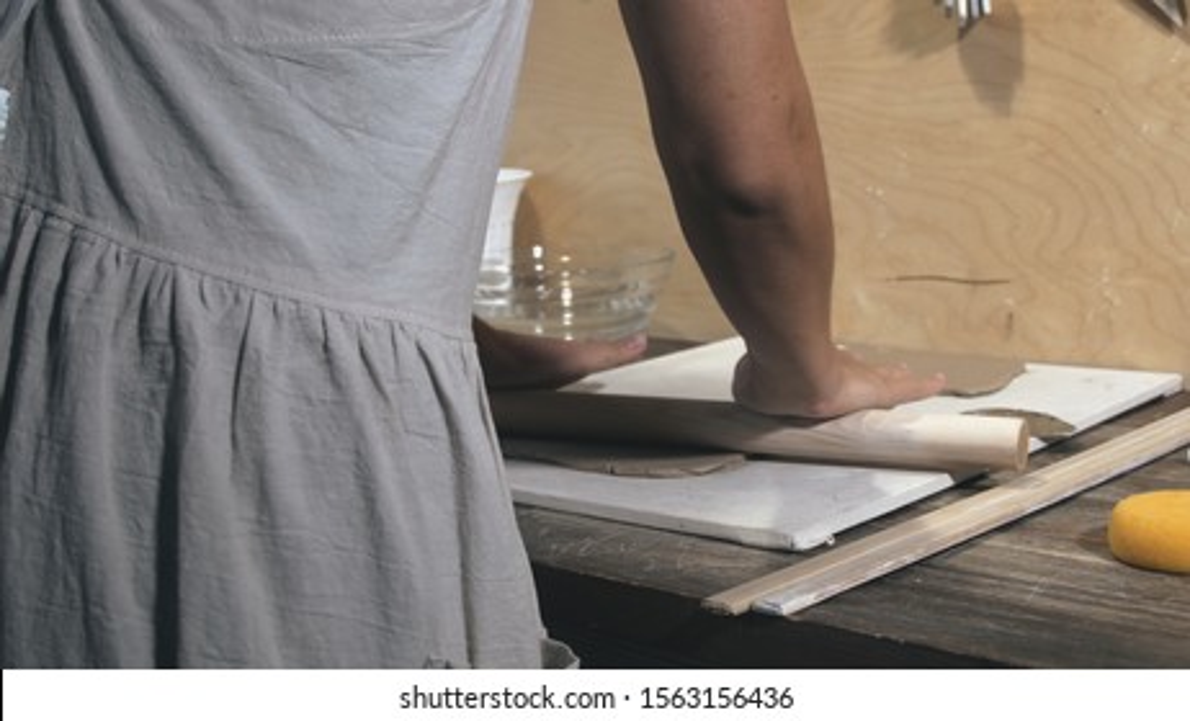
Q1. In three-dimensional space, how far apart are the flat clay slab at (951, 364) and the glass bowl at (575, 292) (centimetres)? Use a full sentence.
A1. The distance of the flat clay slab at (951, 364) from the glass bowl at (575, 292) is about 40 cm.

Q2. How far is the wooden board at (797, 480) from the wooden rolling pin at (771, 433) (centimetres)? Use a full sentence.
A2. The actual distance between the wooden board at (797, 480) and the wooden rolling pin at (771, 433) is close to 5 cm.

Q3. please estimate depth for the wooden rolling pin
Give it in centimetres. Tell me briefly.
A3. The depth of the wooden rolling pin is 182 cm.

